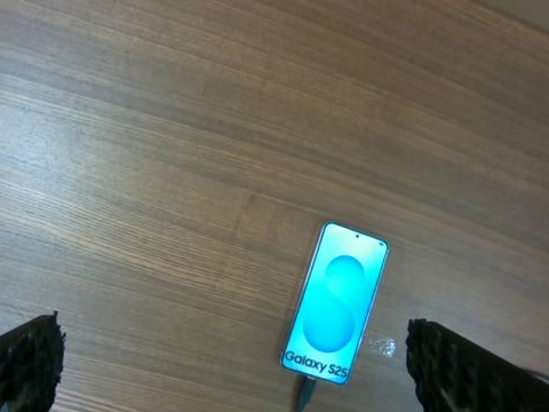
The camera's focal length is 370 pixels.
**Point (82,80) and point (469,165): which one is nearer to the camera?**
point (82,80)

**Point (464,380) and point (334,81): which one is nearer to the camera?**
point (464,380)

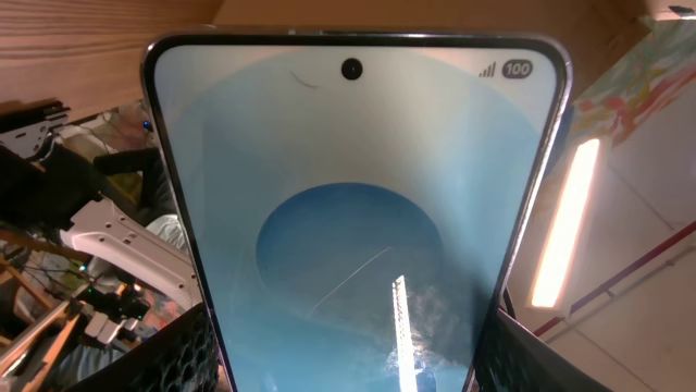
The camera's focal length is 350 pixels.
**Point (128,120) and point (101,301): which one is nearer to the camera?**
point (101,301)

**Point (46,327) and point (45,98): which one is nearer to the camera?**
point (45,98)

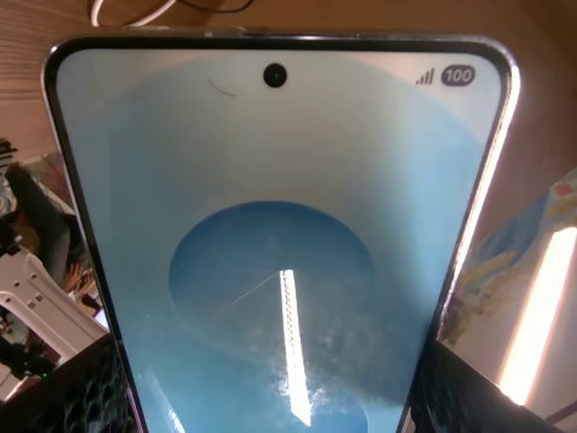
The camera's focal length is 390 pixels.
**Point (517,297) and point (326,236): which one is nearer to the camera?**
point (326,236)

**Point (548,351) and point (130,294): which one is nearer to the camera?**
point (130,294)

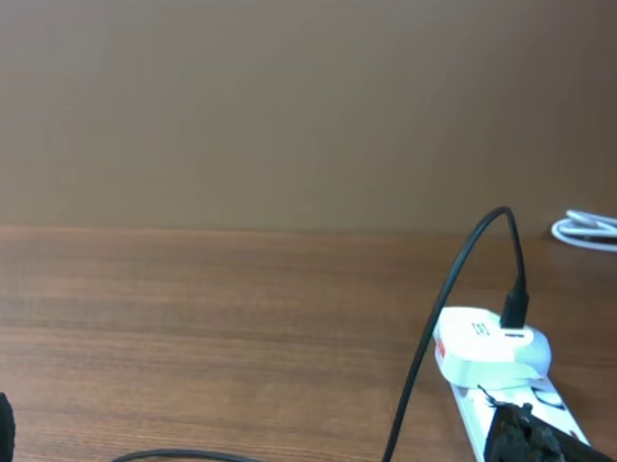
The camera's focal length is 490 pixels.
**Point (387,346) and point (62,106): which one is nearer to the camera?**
point (387,346)

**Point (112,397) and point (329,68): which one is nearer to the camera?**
point (112,397)

